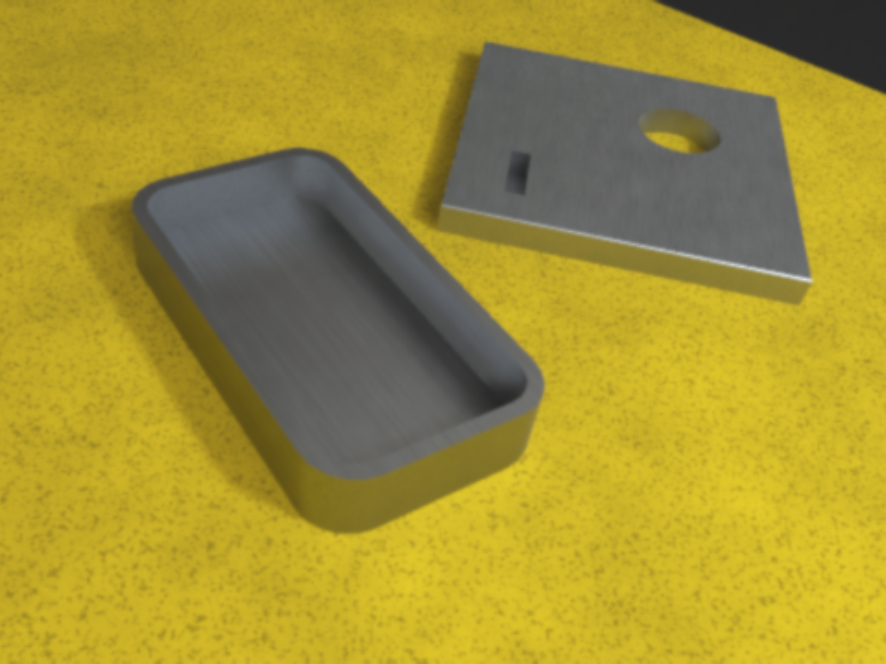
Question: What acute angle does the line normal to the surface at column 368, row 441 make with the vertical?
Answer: ~0 deg.

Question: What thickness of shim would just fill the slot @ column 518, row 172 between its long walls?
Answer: ~1.0 cm.

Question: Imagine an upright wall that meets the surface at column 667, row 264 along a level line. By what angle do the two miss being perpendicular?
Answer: ~90 deg.

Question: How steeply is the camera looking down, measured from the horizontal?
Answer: ~42 deg.

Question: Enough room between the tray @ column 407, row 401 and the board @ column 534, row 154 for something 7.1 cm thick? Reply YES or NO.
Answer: NO.

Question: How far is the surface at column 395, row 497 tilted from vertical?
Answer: ~0 deg.

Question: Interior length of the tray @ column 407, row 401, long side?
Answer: ~16.4 cm.

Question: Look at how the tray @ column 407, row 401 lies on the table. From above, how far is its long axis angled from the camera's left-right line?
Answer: ~55 deg.

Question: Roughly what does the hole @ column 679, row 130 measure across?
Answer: ~4.3 cm.

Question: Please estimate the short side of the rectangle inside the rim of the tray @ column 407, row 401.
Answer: ~8.5 cm.

